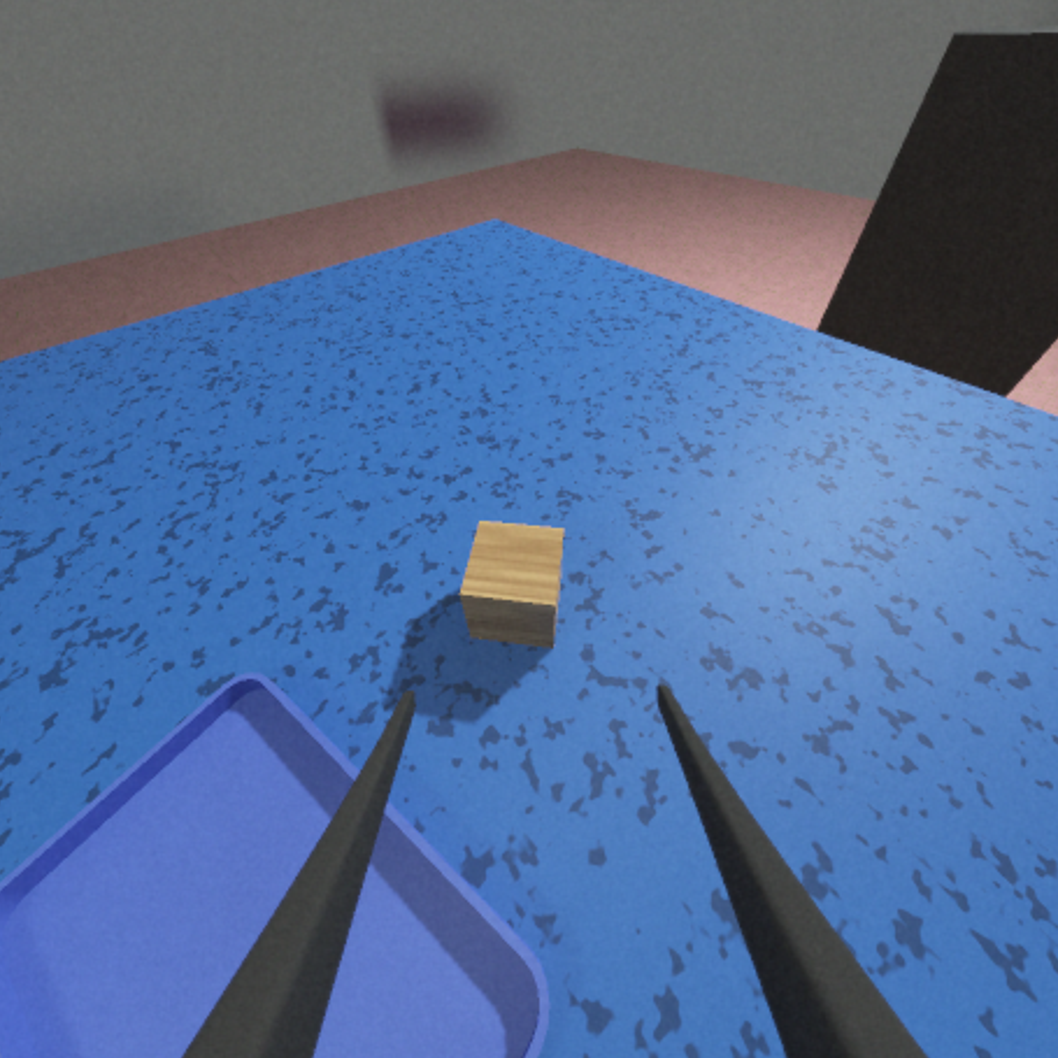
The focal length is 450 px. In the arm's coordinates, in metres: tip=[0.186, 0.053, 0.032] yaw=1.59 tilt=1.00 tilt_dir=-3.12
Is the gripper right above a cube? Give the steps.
Cube: at (512, 584)
Spot straight below the gripper: (538, 777)
Offset right in the picture ≈ -0.009 m
Offset up in the picture ≈ 0.064 m
Picture right, in the arm's axes = (cos(yaw), sin(yaw)) = (cos(1.59), sin(1.59)) = (-0.019, 1.000)
Picture up, in the arm's axes = (-sin(yaw), cos(yaw)) = (-1.000, -0.019)
Move = offset right × picture right + offset up × picture up = -0.009 × (-0.019, 1.000) + 0.064 × (-1.000, -0.019) = (-0.064, -0.010) m
Goal = tip + move = (0.186, 0.053) + (-0.064, -0.010) = (0.122, 0.043) m
Length of the move = √((-0.064)² + (-0.010)²) = 0.065 m
Lined up (within 0.02 m)? 0.065 ≥ 0.02, so no
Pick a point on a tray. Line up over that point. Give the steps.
Tray: at (189, 905)
Spot straight below the gripper: (538, 777)
Offset right in the picture ≈ -0.124 m
Offset up in the picture ≈ -0.037 m
Picture right, in the arm's axes = (cos(yaw), sin(yaw)) = (cos(1.59), sin(1.59)) = (-0.019, 1.000)
Picture up, in the arm's axes = (-sin(yaw), cos(yaw)) = (-1.000, -0.019)
Move = offset right × picture right + offset up × picture up = -0.124 × (-0.019, 1.000) + (-0.037) × (-1.000, -0.019) = (0.039, -0.123) m
Goal = tip + move = (0.186, 0.053) + (0.039, -0.123) = (0.225, -0.070) m
Length of the move = √(0.039² + (-0.123)²) = 0.129 m
Already lined up (within 0.02 m)? 0.129 ≥ 0.02, so no
